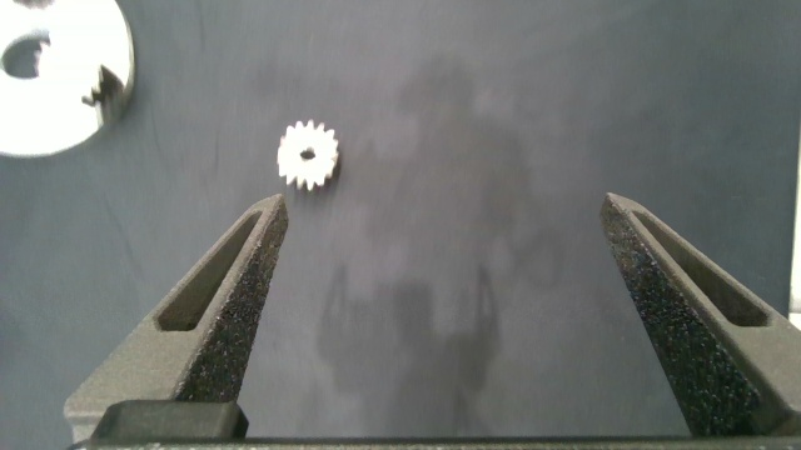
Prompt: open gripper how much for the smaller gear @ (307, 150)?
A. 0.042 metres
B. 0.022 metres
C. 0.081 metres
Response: A. 0.042 metres

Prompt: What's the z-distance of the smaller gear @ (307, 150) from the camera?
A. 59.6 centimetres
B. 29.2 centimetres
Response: B. 29.2 centimetres

